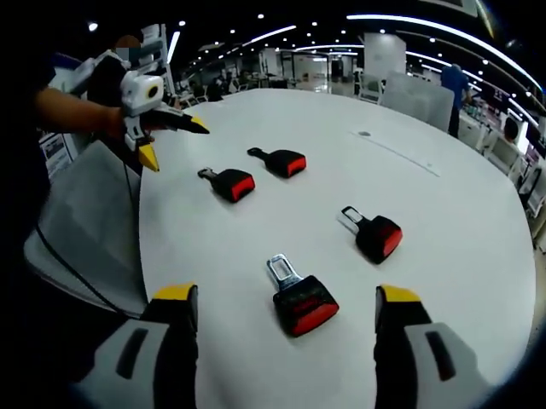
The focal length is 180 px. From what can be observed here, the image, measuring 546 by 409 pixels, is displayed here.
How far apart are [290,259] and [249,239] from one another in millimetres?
60

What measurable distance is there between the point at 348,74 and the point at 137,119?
641.1 cm

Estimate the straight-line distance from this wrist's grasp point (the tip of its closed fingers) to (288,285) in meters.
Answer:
0.05

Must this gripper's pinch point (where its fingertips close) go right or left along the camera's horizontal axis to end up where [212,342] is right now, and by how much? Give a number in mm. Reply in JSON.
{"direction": "left", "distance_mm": 70}

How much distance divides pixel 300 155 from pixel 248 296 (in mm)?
241

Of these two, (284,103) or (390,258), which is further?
(284,103)

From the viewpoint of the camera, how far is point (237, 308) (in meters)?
0.16

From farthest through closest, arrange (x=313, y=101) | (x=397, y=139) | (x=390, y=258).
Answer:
(x=313, y=101)
(x=397, y=139)
(x=390, y=258)

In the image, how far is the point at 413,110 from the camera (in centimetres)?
69.7

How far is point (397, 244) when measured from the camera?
0.18 meters

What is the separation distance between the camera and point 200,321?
0.15 meters

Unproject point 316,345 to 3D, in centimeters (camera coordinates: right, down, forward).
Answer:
(3.3, 12.6, 12.7)

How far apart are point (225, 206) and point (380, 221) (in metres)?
0.22

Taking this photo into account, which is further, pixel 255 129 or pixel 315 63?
pixel 315 63

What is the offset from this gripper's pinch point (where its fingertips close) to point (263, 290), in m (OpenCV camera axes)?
(-0.021, 0.025, 0.048)

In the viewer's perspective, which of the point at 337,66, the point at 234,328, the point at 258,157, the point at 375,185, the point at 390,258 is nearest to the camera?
the point at 234,328

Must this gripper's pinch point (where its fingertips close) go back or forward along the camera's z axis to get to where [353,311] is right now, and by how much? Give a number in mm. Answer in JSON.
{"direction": "forward", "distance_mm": 21}

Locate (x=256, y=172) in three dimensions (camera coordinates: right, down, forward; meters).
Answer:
(-0.044, -0.068, 0.337)

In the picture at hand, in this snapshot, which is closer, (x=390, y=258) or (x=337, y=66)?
(x=390, y=258)

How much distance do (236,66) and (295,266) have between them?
6630 millimetres

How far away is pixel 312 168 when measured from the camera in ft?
1.09

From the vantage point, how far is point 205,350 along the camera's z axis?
0.407ft

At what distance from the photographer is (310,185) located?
0.967ft

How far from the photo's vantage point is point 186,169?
0.39 m

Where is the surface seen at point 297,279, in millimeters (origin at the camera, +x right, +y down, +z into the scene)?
(18, 74, 173)

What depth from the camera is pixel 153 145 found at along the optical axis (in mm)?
609

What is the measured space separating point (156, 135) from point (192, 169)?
0.64 metres
